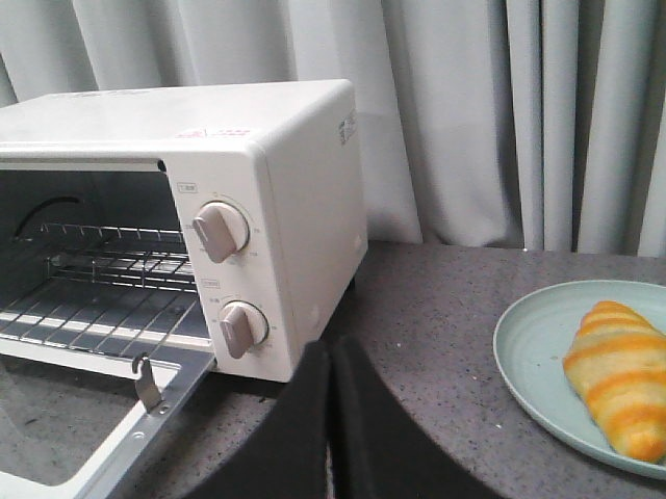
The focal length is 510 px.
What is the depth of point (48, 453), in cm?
37.2
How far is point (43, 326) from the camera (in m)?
0.45
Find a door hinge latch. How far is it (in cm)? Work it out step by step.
Location: (148, 383)
Edges: (136, 356), (153, 408)
Span in the image = √((153 − 136)² + (408 − 356)²) = 55 px
Real span ≈ 3.9 cm
Distance = focal length × real span ÷ span in the image = 510 × 3.9 ÷ 55 = 36.2 cm
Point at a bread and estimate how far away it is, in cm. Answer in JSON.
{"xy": [616, 376], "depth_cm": 33.0}
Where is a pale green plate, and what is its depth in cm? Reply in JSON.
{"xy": [531, 348], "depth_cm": 41.7}
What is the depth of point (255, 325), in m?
0.36
